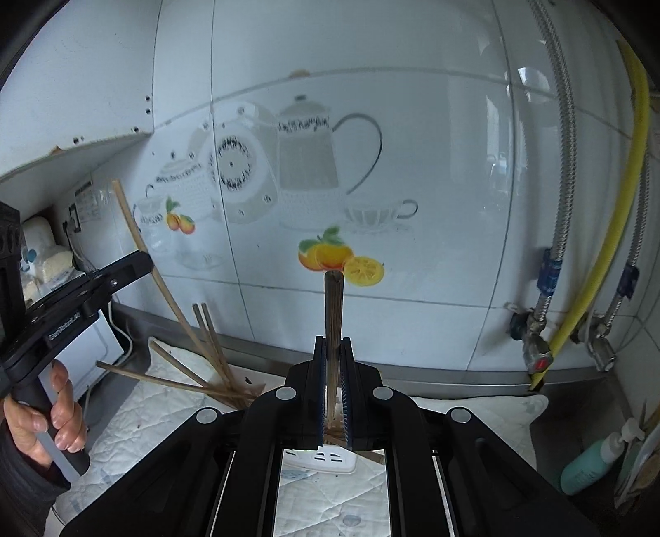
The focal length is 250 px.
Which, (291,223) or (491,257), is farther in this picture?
(291,223)

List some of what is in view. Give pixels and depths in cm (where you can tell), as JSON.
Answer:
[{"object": "white holder", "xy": [326, 459], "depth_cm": 26.7}, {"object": "yellow hose", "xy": [615, 231]}, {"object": "white appliance", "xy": [91, 347]}, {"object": "white quilted mat", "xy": [136, 409], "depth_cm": 36.2}, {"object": "teal bottle", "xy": [594, 463]}]

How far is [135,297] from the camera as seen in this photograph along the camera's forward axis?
47.7cm

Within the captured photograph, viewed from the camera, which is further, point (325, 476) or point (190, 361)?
point (190, 361)

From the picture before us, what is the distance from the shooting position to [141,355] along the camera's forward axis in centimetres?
52.3

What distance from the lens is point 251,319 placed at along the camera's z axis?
0.376 metres

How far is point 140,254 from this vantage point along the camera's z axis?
157 millimetres

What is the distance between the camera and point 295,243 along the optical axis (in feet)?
0.957

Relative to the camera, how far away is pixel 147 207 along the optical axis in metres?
0.333

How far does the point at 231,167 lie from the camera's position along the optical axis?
0.266 metres

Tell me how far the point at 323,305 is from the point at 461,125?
261mm

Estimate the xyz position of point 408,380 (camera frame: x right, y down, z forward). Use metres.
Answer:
(0.109, 0.136, 0.321)

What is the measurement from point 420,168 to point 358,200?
0.233ft

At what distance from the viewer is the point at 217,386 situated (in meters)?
0.297

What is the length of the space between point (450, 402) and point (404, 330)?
0.131m

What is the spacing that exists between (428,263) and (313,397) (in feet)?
0.716

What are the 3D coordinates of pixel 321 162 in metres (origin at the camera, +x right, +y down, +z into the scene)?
(-0.008, -0.121, 0.239)

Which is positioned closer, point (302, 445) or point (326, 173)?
point (302, 445)
